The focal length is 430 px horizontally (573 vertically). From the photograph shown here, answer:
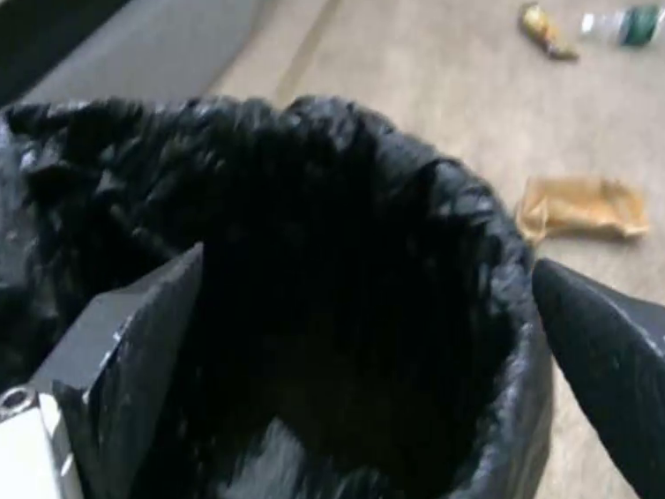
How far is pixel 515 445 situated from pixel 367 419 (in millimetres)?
256

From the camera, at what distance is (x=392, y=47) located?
100.7 centimetres

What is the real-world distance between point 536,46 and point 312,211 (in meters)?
0.91

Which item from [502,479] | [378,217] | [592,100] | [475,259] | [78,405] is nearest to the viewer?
[78,405]

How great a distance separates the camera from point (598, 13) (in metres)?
1.12

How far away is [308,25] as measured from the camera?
106.5cm

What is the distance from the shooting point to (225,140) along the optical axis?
0.974 ft

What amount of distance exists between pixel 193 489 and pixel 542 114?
794mm

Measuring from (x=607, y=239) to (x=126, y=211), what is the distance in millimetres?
654

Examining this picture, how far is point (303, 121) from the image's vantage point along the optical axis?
12.08 inches

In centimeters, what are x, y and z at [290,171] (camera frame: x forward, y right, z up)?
(31.6, -3.1, 4.3)

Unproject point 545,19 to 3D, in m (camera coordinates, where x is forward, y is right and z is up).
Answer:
(1.053, 0.517, 0.418)

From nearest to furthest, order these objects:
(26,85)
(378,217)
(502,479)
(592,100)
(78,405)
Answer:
(78,405) → (502,479) → (378,217) → (26,85) → (592,100)

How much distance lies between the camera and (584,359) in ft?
0.36

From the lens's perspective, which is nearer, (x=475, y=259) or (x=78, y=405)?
(x=78, y=405)

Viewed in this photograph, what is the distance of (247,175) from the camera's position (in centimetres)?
31.1

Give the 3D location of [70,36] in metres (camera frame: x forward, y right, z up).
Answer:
(0.545, -0.330, 0.201)

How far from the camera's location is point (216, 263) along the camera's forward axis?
0.33 metres

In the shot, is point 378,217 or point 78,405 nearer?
point 78,405

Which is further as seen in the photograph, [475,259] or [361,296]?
[361,296]

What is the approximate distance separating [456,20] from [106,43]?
826mm

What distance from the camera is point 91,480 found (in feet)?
0.27

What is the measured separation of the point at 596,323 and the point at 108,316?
11.6 centimetres
